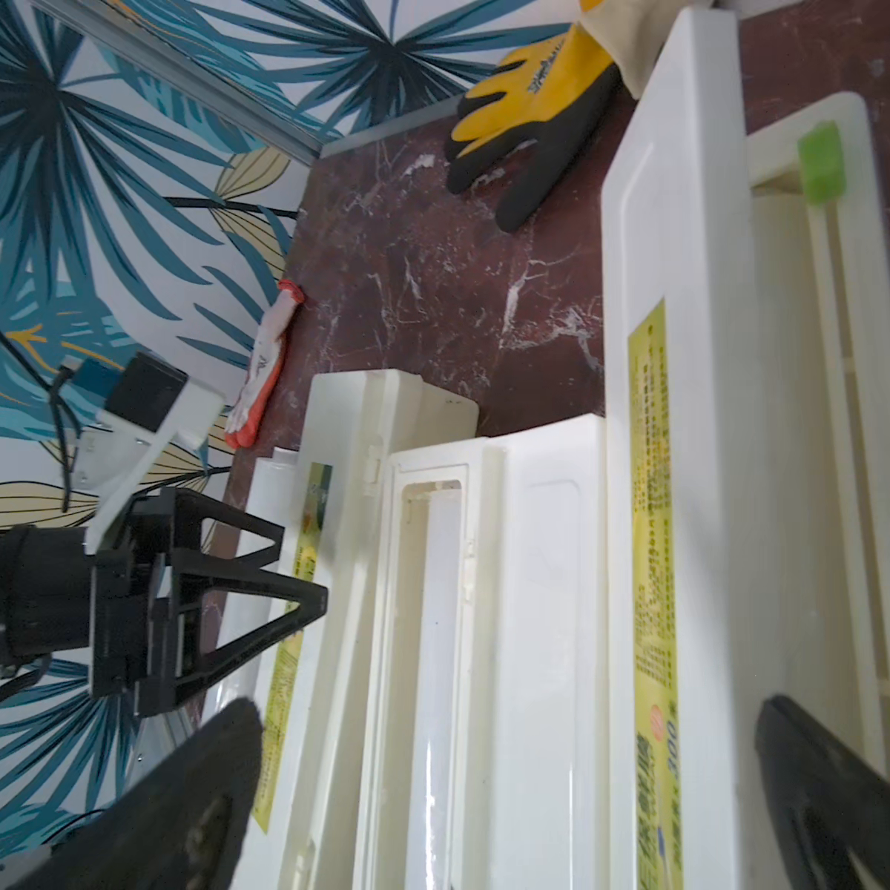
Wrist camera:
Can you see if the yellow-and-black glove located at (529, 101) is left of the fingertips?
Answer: No
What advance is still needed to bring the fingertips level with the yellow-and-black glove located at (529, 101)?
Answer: Roughly 14 in.
